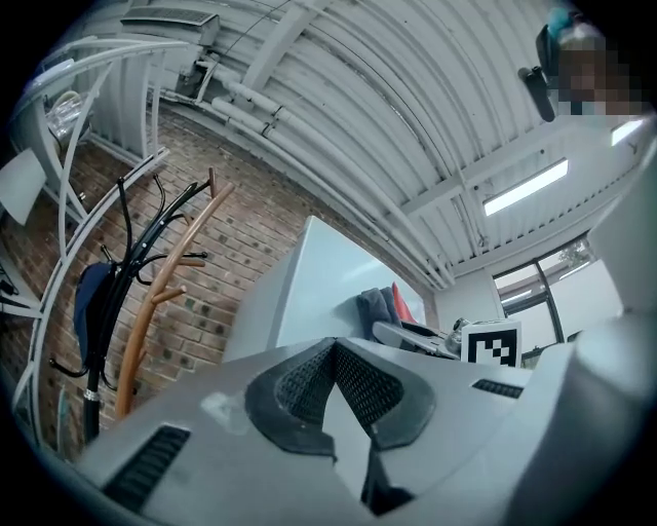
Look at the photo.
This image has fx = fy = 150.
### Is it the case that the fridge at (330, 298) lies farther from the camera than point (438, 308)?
no

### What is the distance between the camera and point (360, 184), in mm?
~1516 mm

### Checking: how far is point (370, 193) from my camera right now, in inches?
~63 in

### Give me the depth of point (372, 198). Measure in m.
~1.66 m

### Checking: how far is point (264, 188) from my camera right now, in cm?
~99 cm

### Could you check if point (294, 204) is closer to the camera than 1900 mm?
yes

